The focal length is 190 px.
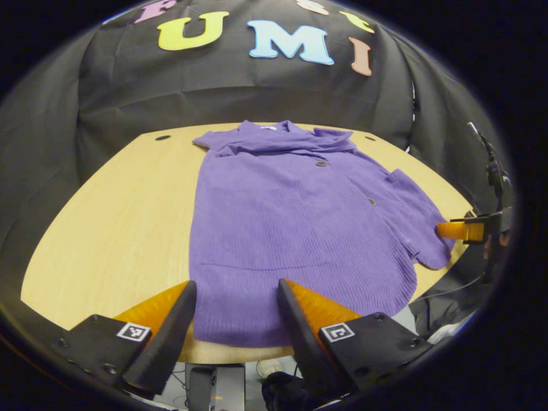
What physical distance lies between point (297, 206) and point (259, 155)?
195 millimetres

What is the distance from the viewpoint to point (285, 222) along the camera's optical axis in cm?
23.0

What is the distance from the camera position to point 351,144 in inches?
18.24

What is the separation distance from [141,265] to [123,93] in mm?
950

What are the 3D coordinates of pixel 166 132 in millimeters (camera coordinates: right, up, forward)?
(-432, 355, 610)

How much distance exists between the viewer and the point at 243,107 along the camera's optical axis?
694 mm

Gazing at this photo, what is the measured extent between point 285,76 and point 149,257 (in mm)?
870

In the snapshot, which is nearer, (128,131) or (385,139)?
(128,131)

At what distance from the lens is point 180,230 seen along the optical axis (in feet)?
0.686

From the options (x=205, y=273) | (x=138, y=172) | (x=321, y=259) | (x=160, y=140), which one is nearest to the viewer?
(x=205, y=273)

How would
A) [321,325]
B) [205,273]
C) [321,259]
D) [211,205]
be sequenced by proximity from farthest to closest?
[211,205]
[321,259]
[205,273]
[321,325]

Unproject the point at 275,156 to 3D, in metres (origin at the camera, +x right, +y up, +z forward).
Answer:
(0.007, 0.124, 0.393)

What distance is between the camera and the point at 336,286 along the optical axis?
16.0cm

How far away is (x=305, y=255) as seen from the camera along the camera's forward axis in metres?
0.191

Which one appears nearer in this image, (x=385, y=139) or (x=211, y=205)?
(x=211, y=205)

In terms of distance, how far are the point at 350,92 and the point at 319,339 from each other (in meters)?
1.042

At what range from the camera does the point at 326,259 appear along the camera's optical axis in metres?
0.188

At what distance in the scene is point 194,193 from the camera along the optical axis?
0.905ft

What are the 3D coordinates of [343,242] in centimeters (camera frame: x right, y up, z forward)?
(8.6, -4.9, 20.8)

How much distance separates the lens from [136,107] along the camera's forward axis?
562mm

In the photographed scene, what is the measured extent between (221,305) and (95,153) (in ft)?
3.833

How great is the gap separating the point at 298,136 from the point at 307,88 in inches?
18.02
